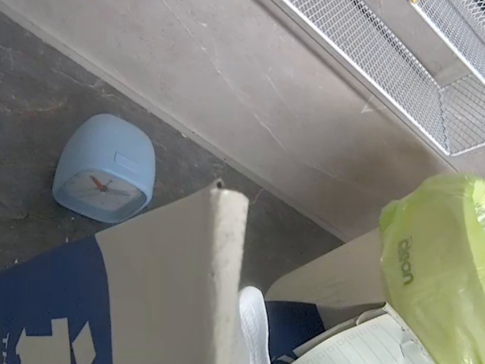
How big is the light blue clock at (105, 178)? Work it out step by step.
Real size ≈ 11.0 cm
Edges: (90, 217), (127, 122)
Apparent size = sqrt((127 - 90)^2 + (217 - 122)^2) = 102 px
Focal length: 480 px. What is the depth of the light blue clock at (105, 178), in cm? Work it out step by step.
Distance = focal length * real size / apparent size = 480 * 11.0 / 102 = 51.8 cm
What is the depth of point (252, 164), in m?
0.778
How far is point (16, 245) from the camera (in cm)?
47.5
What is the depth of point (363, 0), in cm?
56.2
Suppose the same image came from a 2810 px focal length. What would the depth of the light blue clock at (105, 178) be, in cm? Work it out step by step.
Distance = focal length * real size / apparent size = 2810 * 11.0 / 102 = 303.0 cm
